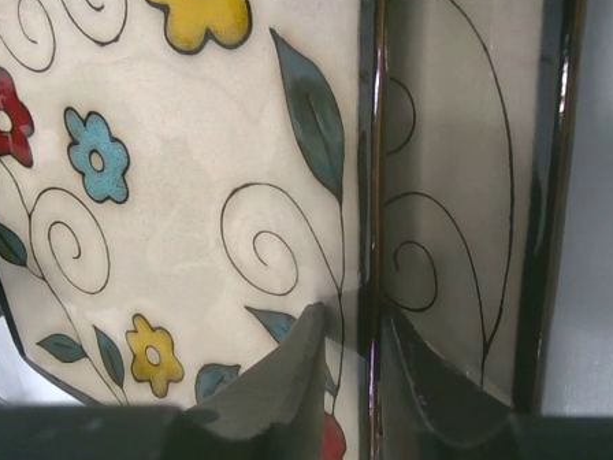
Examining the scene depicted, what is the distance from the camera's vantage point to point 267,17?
12.9 cm

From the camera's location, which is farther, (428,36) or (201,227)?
(201,227)

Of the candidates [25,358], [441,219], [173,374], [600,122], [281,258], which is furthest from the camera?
[25,358]

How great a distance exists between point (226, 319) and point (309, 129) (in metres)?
0.075

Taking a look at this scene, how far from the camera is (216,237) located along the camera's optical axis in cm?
16.6

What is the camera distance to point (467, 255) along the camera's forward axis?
0.389ft

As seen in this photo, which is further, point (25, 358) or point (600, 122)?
point (25, 358)

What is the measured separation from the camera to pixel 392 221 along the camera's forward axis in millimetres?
130

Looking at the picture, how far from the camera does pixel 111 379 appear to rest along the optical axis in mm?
236

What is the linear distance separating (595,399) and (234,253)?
105mm

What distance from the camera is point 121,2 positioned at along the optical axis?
160 mm

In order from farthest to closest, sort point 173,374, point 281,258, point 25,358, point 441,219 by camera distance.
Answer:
point 25,358, point 173,374, point 281,258, point 441,219

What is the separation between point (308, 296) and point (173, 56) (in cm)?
7.6

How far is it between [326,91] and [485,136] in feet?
0.128

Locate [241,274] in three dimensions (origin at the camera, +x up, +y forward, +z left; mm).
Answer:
(-14, 165, 19)

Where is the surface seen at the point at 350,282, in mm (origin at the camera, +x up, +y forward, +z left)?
(-14, 138, -12)

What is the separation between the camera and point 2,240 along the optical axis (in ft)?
0.821

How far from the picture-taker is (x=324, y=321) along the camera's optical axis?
148 mm

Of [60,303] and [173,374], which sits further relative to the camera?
[60,303]

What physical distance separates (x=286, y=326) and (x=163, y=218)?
56mm

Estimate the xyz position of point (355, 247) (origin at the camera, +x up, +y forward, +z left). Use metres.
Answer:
(-0.004, 0.134, -0.012)

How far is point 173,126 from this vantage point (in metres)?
0.163

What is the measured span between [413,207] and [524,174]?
0.095 ft
